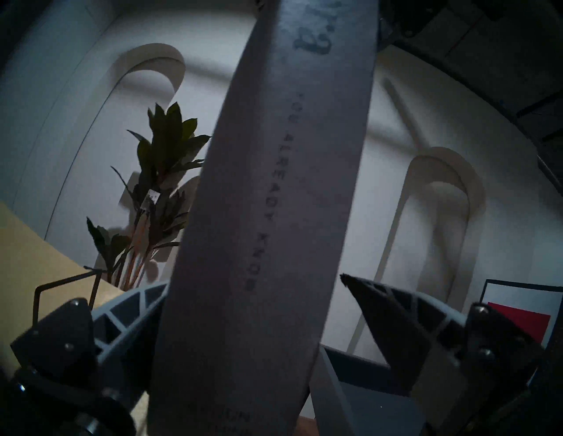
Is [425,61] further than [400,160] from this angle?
Yes

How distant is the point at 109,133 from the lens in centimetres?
160.4

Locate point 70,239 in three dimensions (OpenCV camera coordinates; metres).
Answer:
(-1.726, 0.178, 1.498)

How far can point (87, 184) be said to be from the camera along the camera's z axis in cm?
154.9

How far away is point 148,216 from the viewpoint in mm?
1256

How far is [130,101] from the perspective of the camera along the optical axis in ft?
5.394

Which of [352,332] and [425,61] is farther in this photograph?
[425,61]

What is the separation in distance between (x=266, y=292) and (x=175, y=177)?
1506mm

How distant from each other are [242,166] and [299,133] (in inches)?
0.77

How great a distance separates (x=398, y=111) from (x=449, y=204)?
884 millimetres

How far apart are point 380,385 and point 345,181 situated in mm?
469

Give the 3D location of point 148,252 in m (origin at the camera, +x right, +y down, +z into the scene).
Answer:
(-0.807, 0.214, 1.264)

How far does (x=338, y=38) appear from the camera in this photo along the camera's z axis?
0.213ft

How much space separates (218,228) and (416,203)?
194.0 cm

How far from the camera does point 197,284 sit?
59mm

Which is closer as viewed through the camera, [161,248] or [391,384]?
[391,384]

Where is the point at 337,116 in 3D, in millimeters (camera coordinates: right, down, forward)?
(18, -31, 63)

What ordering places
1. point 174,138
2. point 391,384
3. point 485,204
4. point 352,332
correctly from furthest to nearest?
point 485,204
point 352,332
point 174,138
point 391,384

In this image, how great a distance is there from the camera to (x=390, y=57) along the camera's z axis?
1583 mm

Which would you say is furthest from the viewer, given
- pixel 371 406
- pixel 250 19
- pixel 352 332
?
pixel 250 19

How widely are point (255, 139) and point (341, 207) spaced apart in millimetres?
32

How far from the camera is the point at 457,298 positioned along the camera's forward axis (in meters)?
1.437

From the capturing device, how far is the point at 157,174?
124.7 centimetres
